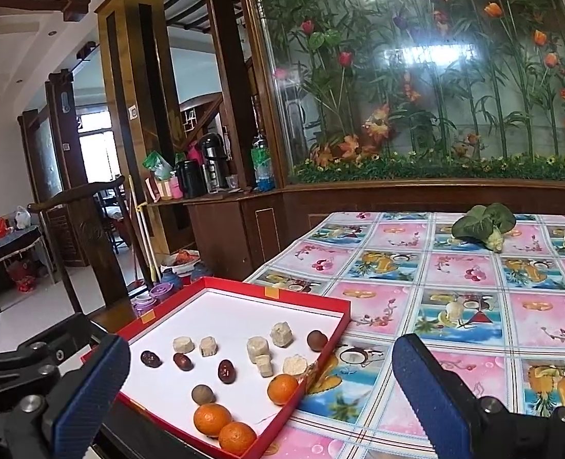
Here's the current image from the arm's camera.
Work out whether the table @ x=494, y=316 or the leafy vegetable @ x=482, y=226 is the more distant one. leafy vegetable
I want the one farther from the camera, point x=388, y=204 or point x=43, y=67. point x=43, y=67
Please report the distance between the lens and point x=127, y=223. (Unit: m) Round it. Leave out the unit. 1.3
